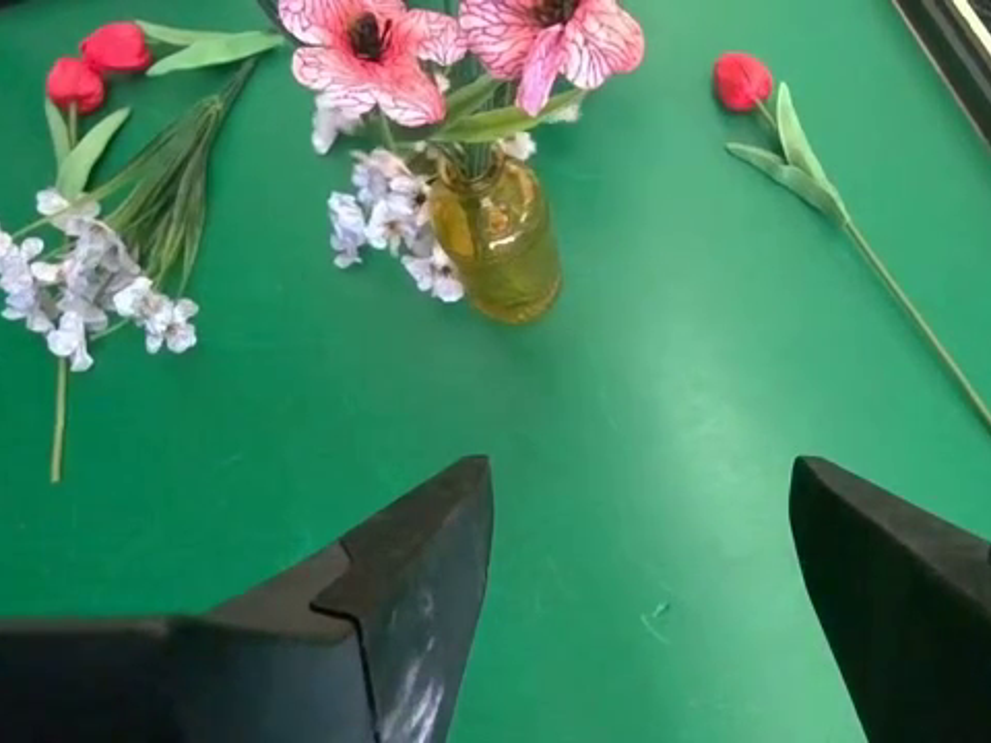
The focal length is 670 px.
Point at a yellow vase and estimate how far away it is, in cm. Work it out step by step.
Location: (488, 207)
Opposite edges: (445, 250), (552, 228)
Size in pixels = sqrt((552 - 445)^2 + (250 - 228)^2) = 109 px
Actual size ≈ 6.0 cm
Distance from the camera = focal length * actual size / size in pixels = 670 * 6.0 / 109 = 36.9 cm
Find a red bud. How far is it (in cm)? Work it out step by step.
Location: (742, 73)
Opposite edges: (715, 81), (771, 81)
Size in pixels = 771 - 715 = 56 px
Actual size ≈ 3.7 cm
Distance from the camera = focal length * actual size / size in pixels = 670 * 3.7 / 56 = 44.3 cm
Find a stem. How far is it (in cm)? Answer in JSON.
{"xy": [855, 236], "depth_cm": 42.9}
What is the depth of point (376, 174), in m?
0.442
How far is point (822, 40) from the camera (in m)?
0.482
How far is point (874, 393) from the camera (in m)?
0.396
